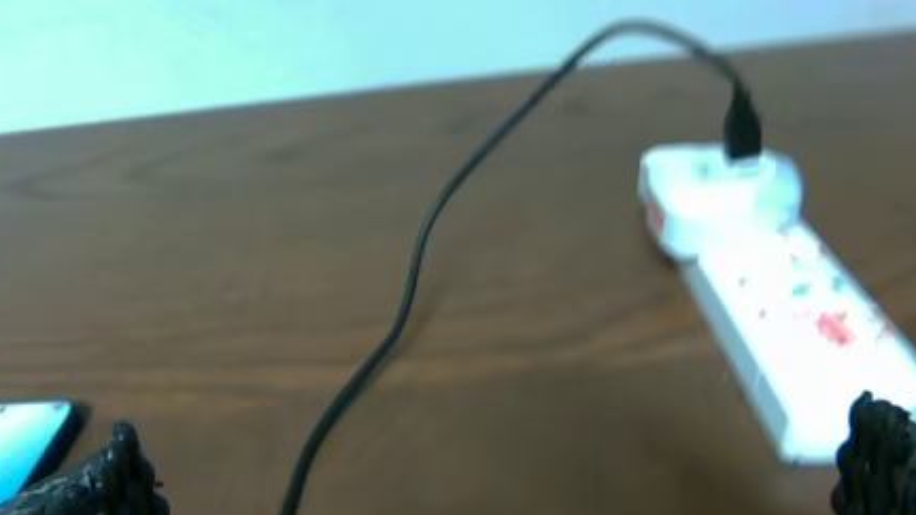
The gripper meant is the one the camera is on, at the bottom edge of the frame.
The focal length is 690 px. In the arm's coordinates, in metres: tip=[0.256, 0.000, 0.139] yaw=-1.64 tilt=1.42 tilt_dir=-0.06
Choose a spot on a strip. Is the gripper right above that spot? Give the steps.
Strip: pixel (785, 296)
Where the gripper would land: below the picture
Error right in the picture ≈ 0.122 m
Error up in the picture ≈ 0.179 m
Picture right, in the arm's axes = (cos(yaw), sin(yaw)) = (cos(-1.64), sin(-1.64)) = (-0.069, -0.998)
Picture up, in the arm's axes = (-sin(yaw), cos(yaw)) = (0.998, -0.069)
Move = error right × picture right + error up × picture up = 0.122 × (-0.069, -0.998) + 0.179 × (0.998, -0.069) = (0.170, -0.134) m
Target = tip + move = (0.256, 0.000) + (0.170, -0.134) = (0.426, -0.134) m
Length of the move = √(0.170² + (-0.134)²) = 0.216 m
Lined up (within 0.02 m)? 0.216 ≥ 0.02, so no
